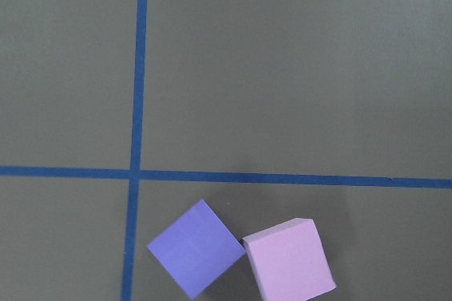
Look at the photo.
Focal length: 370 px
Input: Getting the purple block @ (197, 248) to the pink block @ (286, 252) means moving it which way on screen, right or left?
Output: Right
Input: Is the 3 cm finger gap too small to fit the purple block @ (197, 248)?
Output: Yes
